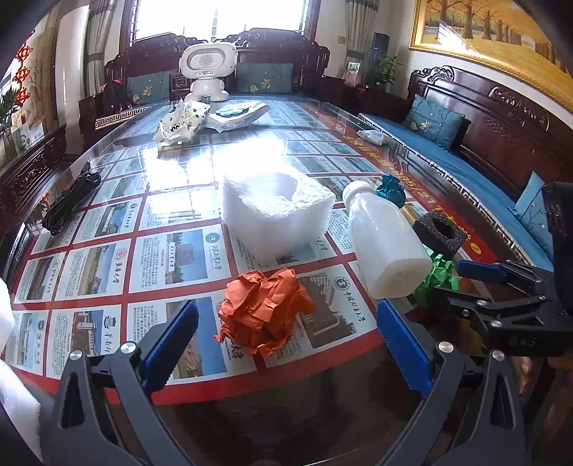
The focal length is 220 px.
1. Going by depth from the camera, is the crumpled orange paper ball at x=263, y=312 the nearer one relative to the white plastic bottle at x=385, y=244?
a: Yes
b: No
a
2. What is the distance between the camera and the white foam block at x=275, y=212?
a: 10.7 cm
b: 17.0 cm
b
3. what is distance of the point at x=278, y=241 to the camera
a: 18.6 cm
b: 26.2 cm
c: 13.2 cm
a
